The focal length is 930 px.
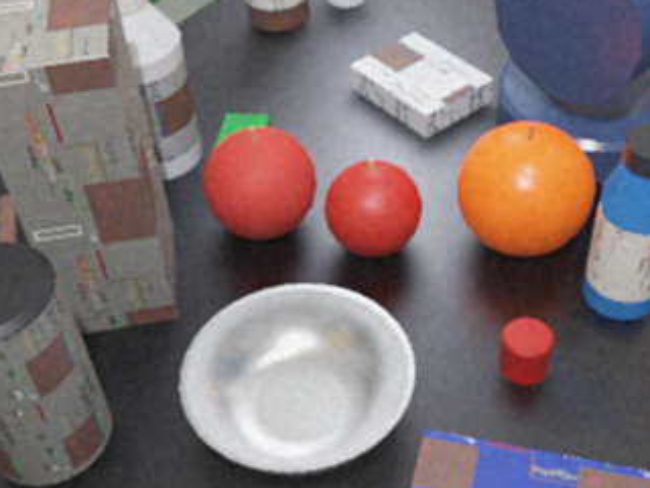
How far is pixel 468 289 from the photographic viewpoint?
0.57 meters

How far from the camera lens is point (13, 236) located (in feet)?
1.94

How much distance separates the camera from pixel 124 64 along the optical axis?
1.633 feet

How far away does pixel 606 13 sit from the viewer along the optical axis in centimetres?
54.7

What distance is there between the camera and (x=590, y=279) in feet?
1.78

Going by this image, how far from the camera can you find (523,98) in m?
0.65

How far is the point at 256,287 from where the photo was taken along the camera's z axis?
581mm

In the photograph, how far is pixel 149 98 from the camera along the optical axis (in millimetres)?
615

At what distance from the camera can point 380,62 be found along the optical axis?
714 millimetres
